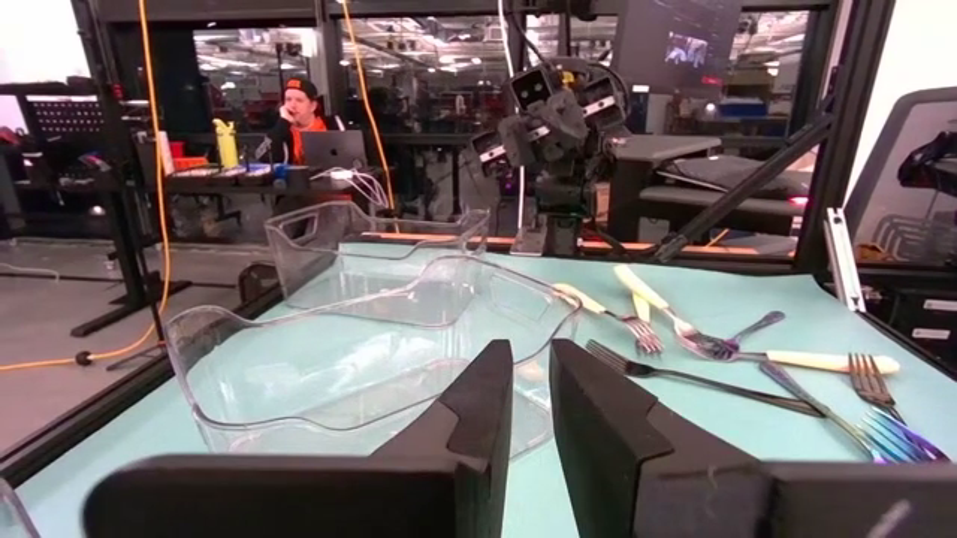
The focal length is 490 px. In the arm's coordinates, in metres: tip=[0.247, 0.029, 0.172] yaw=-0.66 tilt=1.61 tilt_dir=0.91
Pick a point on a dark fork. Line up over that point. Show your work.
Dark fork: at (769, 398)
Spot straight below the gripper: below the picture
Offset right in the picture ~ 0.243 m
Offset up in the picture ~ 0.269 m
Picture right, in the arm's axes = (cos(yaw), sin(yaw)) = (cos(-0.66), sin(-0.66)) = (0.790, -0.613)
Picture up, in the arm's axes = (-sin(yaw), cos(yaw)) = (0.613, 0.790)
Move = offset right * picture right + offset up * picture up = 0.243 * (0.790, -0.613) + 0.269 * (0.613, 0.790) = (0.357, 0.064) m
Goal = tip + move = (0.247, 0.029) + (0.357, 0.064) = (0.604, 0.093) m
Distance to move = sqrt(0.357**2 + 0.064**2) = 0.363 m
Lined up to begin with (within 0.02 m)? 0.363 >= 0.02, so no
